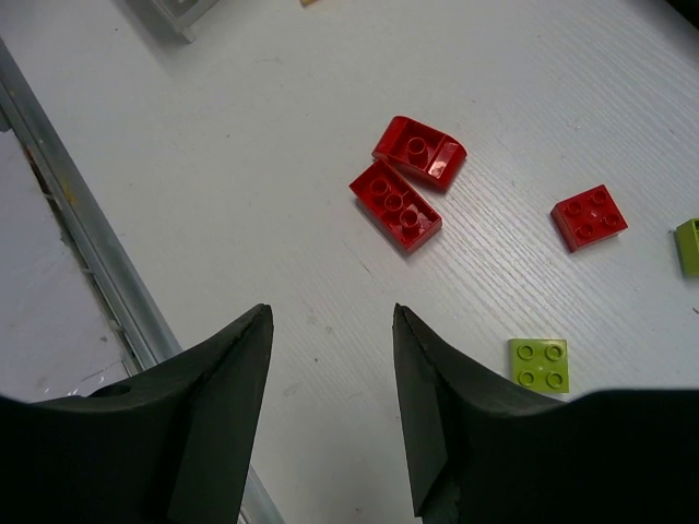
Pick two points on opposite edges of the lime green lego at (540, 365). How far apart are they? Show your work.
Real size ~ 3.2 cm
Opposite edges: (511, 365), (567, 365)
Size in the image = 567 - 511 = 56 px
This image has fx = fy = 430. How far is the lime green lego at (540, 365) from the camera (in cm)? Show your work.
Depth = focal length * real size / size in the image = 430 * 3.2 / 56 = 24.6 cm
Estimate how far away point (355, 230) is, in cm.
32.5
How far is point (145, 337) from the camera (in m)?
0.35
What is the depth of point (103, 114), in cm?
41.2
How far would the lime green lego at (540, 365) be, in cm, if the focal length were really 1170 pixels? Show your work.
Depth = focal length * real size / size in the image = 1170 * 3.2 / 56 = 66.9 cm
